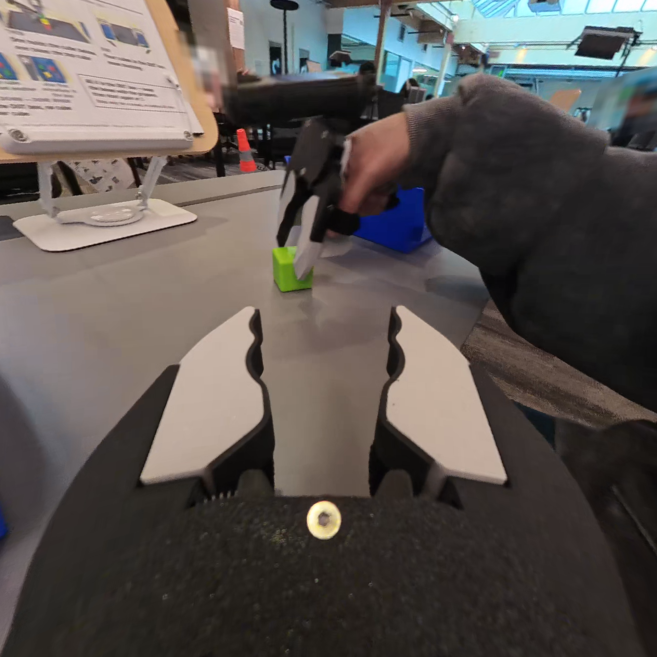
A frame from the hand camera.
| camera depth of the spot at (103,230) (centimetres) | 42.9 |
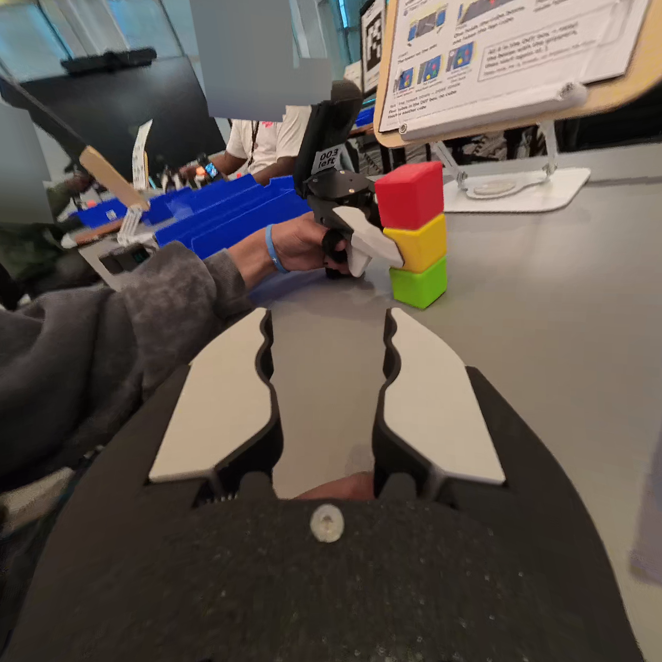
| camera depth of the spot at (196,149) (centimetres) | 353.3 |
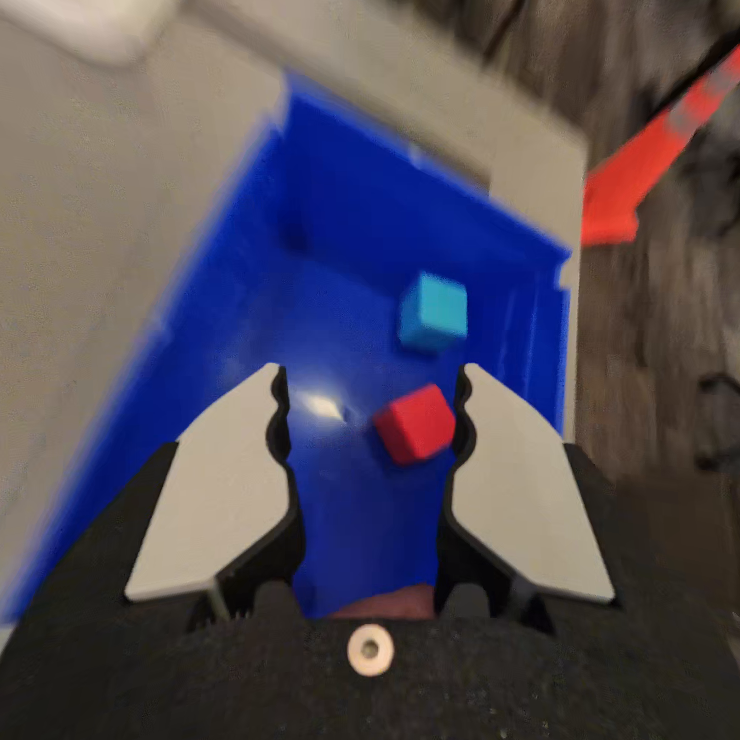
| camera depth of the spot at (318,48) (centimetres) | 39.1 |
